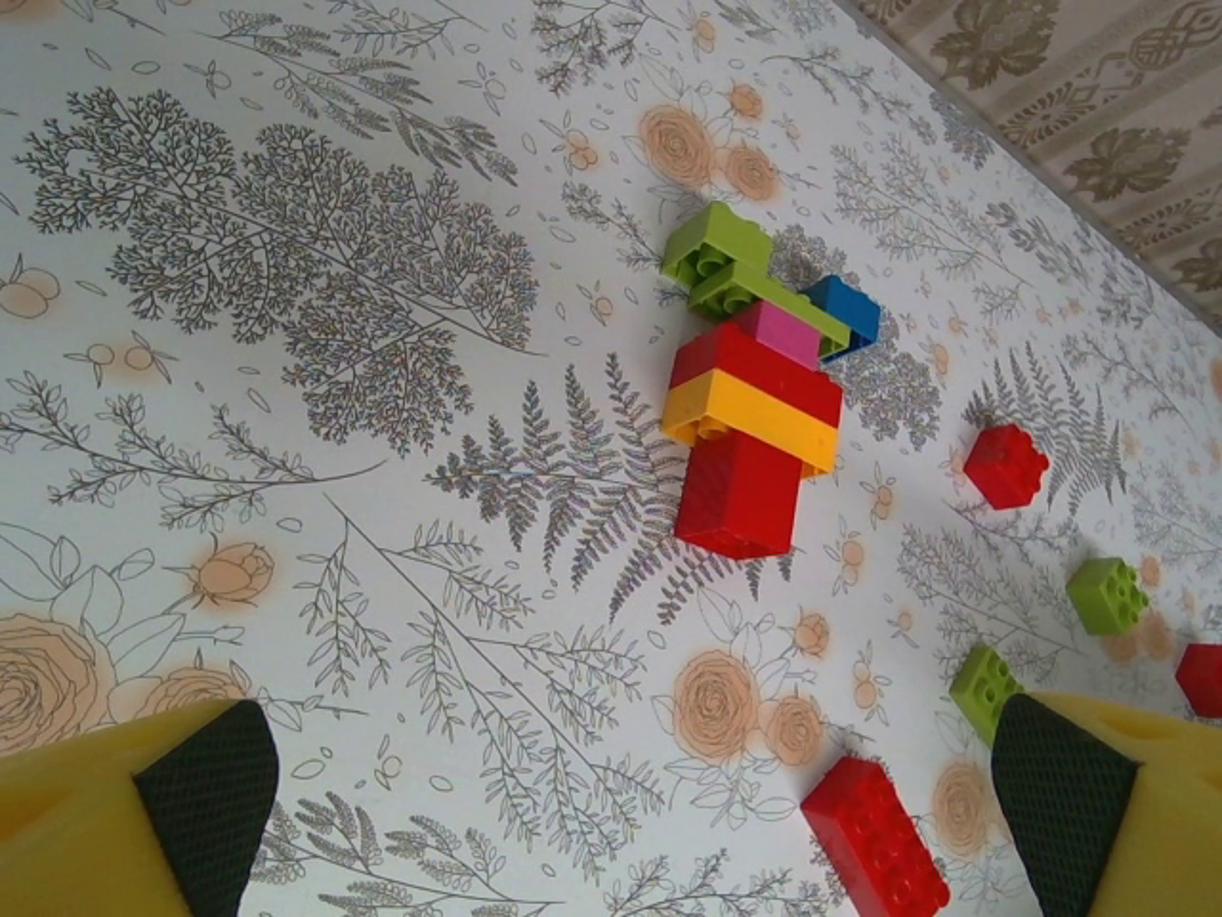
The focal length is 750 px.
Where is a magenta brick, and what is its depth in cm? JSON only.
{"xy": [783, 333], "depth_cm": 29.5}
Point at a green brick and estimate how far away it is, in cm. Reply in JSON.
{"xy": [1104, 593], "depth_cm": 39.6}
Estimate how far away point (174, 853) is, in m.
0.075
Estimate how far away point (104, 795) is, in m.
0.067
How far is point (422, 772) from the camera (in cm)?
22.7
